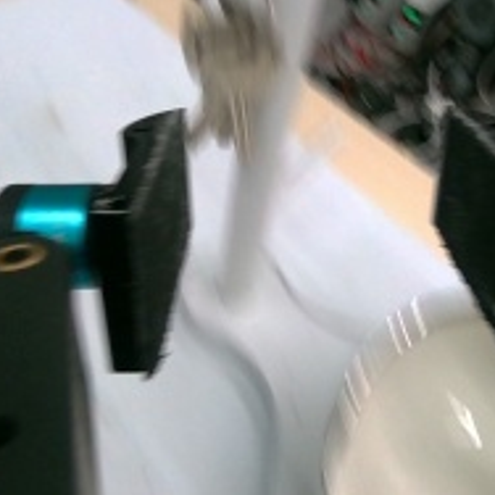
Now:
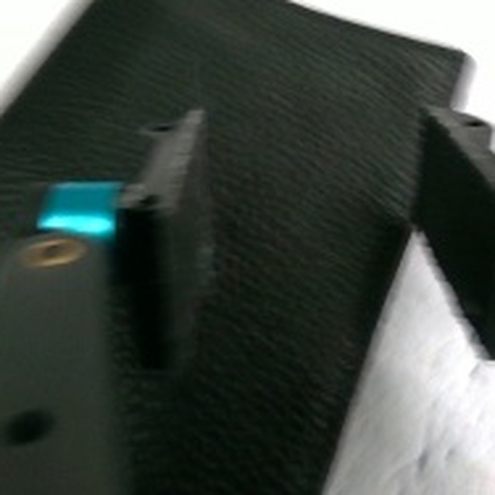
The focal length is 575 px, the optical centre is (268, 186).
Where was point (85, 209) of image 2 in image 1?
on the gripper
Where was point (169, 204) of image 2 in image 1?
on the gripper
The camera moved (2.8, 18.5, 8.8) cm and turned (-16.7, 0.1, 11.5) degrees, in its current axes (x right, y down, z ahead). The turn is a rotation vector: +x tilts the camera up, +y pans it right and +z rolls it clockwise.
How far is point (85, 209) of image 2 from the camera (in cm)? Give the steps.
Same point in image 1: it moves with the camera, so can't triangulate
Depth: about 7.5 cm
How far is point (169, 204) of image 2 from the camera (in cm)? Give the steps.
Same point in image 1: it moves with the camera, so can't triangulate
Depth: about 7.5 cm
